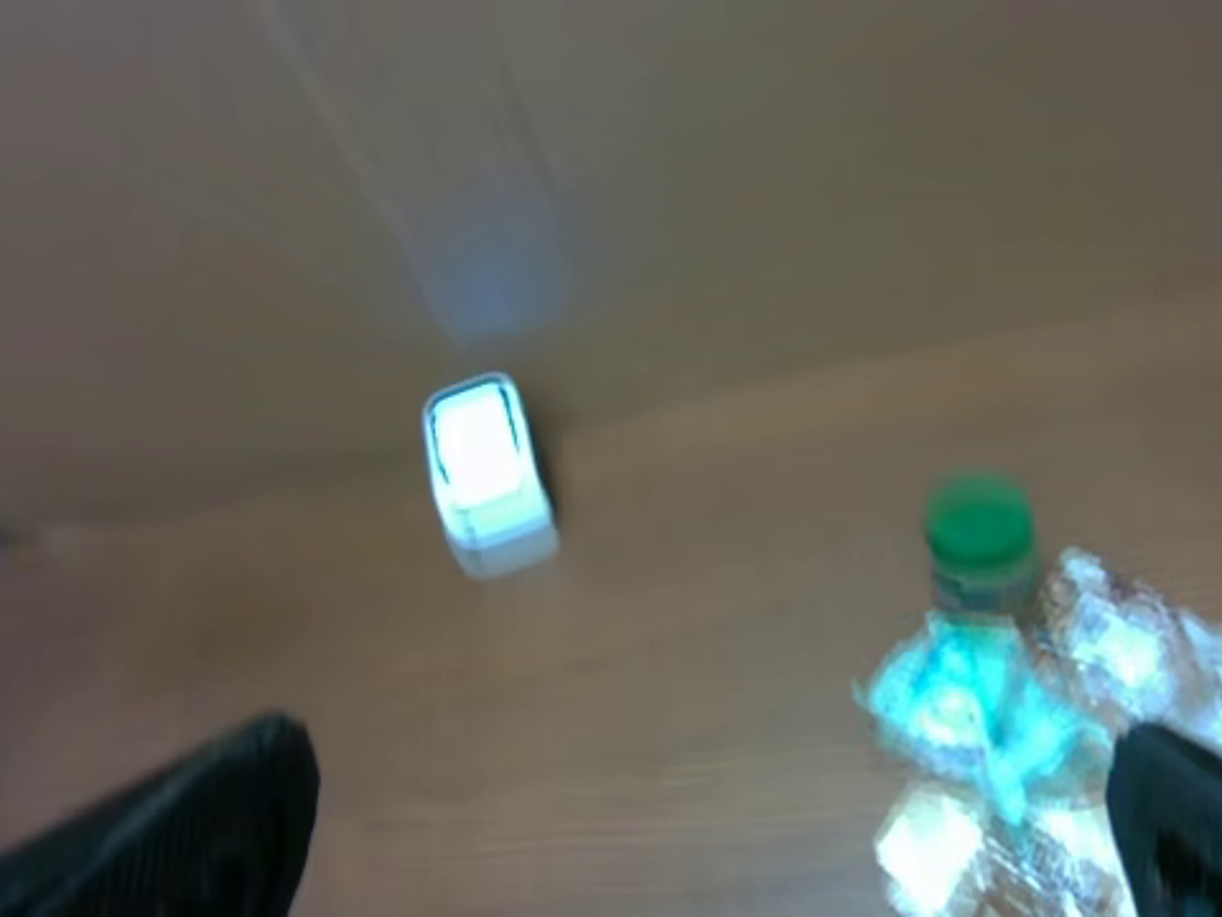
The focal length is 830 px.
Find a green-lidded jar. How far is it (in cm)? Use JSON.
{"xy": [976, 513], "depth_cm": 51.3}
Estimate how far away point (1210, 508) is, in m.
0.56
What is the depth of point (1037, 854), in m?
0.43
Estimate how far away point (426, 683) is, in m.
0.64
